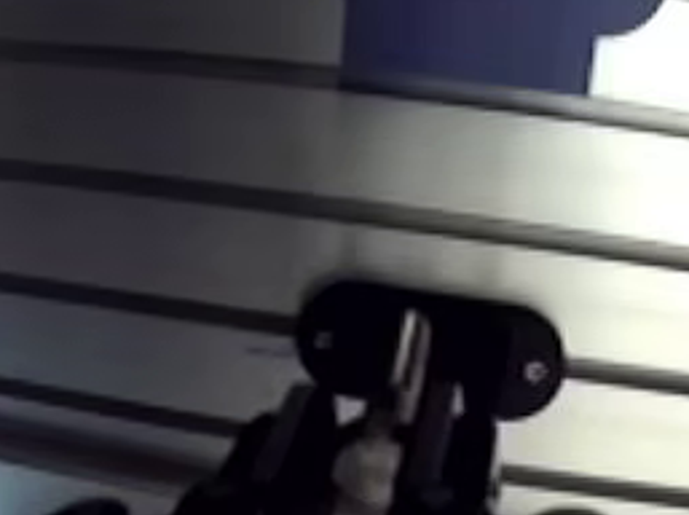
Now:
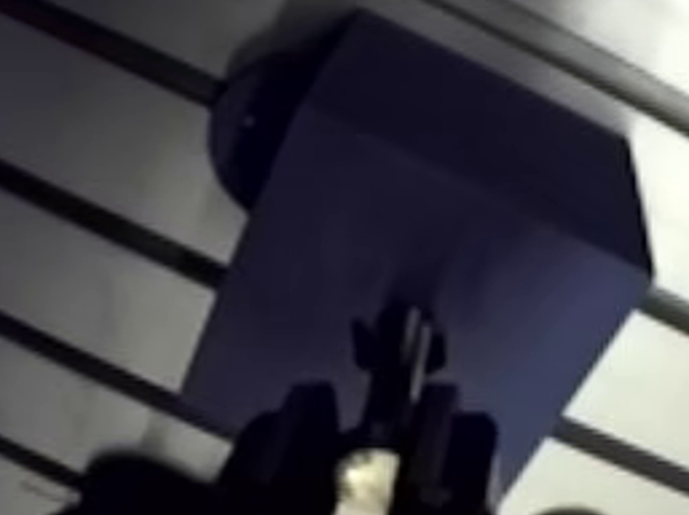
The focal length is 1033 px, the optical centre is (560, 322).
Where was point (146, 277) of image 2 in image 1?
[312, 105]
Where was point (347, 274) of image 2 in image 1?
out of view
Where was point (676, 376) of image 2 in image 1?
out of view
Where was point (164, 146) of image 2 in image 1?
out of view
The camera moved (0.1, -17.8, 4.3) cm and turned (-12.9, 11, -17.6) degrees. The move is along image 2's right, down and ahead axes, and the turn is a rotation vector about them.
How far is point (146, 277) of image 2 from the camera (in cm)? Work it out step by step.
Same point in image 1: (312, 105)
Lens distortion: too large to triangulate
Depth by eye ≈ 27.4 cm
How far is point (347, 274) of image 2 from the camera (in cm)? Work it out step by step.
Same point in image 1: out of view, so can't triangulate
Depth by eye ≈ 19.4 cm
